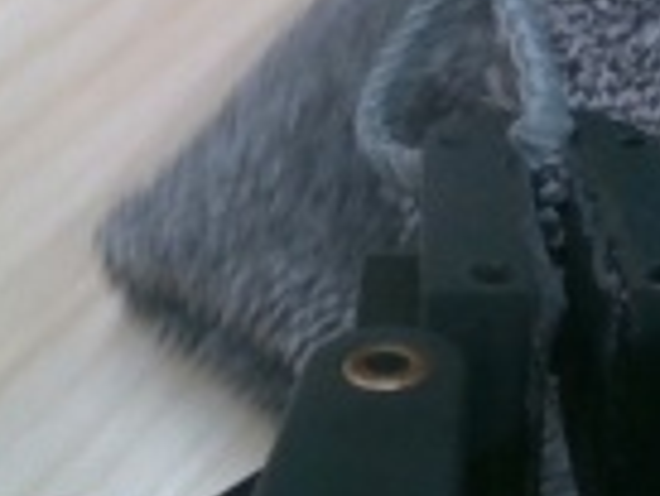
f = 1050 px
[request] Where along the depth axis is the spot at pixel column 122, row 421, counting from the camera? Report lengths in cm. Answer in a sentence.
[reply] The camera is separated from the spot at pixel column 122, row 421 by 14.0 centimetres.
[request] What's the distance from my viewpoint to the spot at pixel column 291, row 151? Report lengths in cm. Answer in a sentence.
[reply] The range from the camera to the spot at pixel column 291, row 151 is 14.1 centimetres.
[request] For this image, determine the depth of the spot at pixel column 16, row 2. Report lengths in cm. Answer in a sentence.
[reply] The image puts the spot at pixel column 16, row 2 at a depth of 16.9 centimetres.
